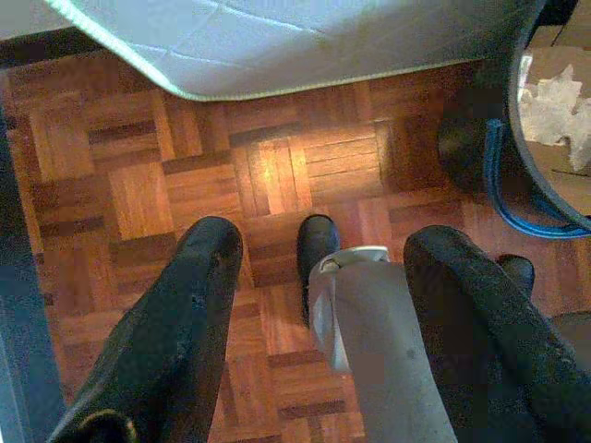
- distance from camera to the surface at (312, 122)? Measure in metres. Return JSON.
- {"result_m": 0.627}
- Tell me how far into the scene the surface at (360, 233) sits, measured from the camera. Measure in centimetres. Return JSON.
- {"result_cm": 63.9}
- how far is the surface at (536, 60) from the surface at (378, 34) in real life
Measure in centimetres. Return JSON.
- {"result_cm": 21.5}
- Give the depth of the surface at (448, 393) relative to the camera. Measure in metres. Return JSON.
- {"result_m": 0.078}
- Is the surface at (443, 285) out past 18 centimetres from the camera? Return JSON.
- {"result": false}
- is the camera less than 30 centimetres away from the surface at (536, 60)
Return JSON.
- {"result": false}
